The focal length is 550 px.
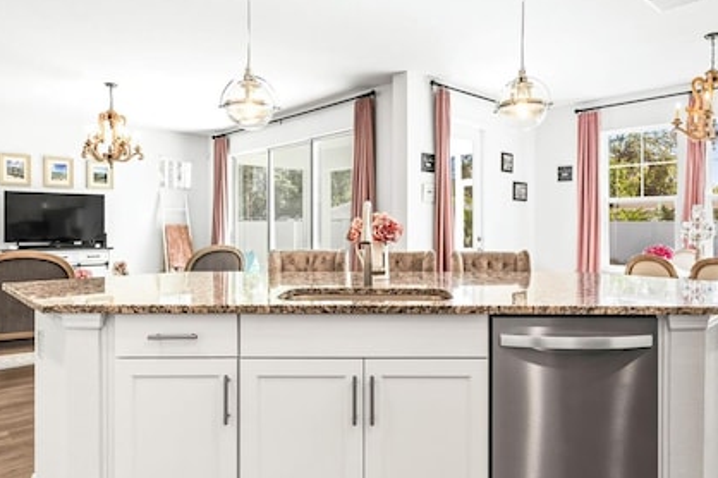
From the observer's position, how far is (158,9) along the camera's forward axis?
13.2 feet

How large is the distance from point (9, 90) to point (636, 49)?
6.55 m

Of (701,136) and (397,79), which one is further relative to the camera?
(397,79)

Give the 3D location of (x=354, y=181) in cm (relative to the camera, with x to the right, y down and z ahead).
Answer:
(-5, -64, 620)

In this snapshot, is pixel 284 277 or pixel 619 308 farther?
pixel 284 277

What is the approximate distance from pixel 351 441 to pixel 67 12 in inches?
150

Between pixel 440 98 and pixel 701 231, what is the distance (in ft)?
8.90

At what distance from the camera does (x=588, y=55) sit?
5.05 m

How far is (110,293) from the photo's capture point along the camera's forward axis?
2139mm

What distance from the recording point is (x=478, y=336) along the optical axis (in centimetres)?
193

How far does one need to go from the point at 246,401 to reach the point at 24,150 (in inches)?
288

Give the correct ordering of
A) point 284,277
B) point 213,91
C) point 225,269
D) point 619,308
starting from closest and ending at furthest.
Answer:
point 619,308 < point 284,277 < point 225,269 < point 213,91

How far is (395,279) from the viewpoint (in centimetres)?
282

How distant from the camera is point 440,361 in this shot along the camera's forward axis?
6.34 ft

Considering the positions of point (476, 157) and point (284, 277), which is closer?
point (284, 277)

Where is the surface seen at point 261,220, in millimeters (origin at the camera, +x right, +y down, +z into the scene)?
(-1435, -263, 8231)

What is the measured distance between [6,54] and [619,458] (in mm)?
5677

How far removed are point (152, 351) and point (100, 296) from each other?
31 centimetres

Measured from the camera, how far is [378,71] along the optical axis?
18.2ft

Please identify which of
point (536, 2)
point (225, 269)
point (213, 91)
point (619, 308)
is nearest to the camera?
point (619, 308)

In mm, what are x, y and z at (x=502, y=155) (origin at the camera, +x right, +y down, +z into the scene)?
(1768, -1021, 6819)

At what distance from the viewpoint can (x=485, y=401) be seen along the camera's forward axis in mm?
1941

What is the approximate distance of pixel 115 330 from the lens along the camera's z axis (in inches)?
75.9
